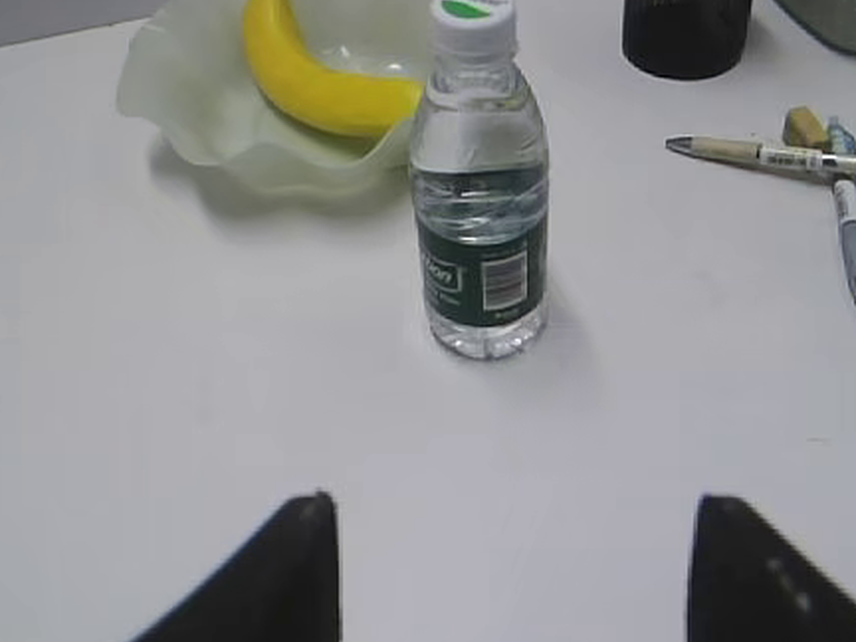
* **axial distance tip to the bottle:** 27.4 centimeters.
